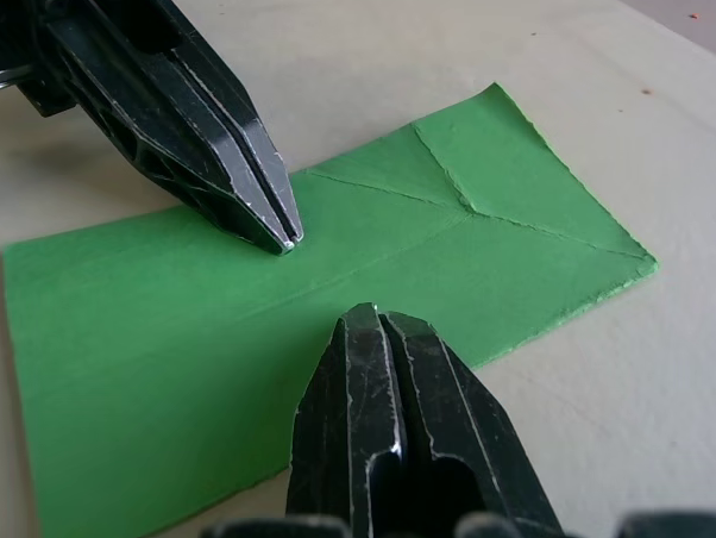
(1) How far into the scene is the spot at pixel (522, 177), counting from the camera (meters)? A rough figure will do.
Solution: 0.14 m or so.
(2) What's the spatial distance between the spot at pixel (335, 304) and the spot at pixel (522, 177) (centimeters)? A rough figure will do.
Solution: 7 cm or so.
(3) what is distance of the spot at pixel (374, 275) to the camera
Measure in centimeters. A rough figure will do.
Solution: That's 12 cm.
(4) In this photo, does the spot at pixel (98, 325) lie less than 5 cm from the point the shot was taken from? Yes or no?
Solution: no
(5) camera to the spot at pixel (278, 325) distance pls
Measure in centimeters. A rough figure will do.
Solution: I'd estimate 11 cm.
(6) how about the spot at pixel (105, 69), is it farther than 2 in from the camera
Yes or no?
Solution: yes
